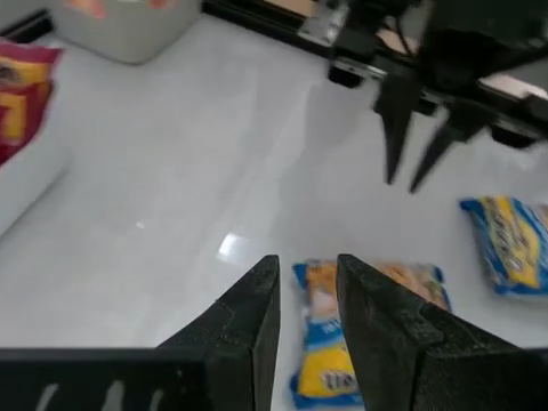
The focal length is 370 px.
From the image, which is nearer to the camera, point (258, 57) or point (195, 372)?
point (195, 372)

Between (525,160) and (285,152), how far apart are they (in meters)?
0.35

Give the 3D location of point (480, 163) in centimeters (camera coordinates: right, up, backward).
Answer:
(26.9, 5.4, -47.8)

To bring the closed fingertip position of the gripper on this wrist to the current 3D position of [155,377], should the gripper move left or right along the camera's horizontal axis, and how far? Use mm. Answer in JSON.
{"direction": "left", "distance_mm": 22}

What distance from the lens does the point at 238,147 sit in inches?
15.97

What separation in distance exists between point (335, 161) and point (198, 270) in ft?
0.67

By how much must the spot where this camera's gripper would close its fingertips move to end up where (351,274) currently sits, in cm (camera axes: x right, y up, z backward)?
(0.8, 0.3, 2.0)

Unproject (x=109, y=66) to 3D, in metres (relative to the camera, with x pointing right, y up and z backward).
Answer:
(-0.198, 0.166, -0.442)

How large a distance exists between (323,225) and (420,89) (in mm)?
152

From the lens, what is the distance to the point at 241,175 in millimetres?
383

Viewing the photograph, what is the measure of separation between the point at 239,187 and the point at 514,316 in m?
0.29

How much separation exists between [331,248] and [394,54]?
0.573ft

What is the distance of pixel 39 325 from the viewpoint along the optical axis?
259mm

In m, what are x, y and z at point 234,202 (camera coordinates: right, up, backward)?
(-0.038, 0.003, -0.359)

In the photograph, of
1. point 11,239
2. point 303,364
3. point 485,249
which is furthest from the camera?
point 485,249

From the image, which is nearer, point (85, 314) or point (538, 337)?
point (85, 314)

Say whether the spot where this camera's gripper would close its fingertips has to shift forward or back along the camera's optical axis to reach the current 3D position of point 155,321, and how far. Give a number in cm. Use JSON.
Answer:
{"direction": "forward", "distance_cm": 16.8}

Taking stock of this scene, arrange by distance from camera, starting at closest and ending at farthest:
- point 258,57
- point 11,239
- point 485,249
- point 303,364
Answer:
point 303,364
point 11,239
point 485,249
point 258,57

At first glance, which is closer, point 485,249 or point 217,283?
point 217,283

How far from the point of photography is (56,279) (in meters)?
0.28

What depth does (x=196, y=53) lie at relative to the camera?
19.52 inches

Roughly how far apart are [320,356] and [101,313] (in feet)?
0.54

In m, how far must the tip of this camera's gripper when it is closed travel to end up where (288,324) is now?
0.20

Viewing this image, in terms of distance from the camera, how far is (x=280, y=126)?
441 mm

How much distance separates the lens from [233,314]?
68mm

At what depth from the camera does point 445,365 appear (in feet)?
0.17

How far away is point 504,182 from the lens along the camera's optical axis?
18.32 inches
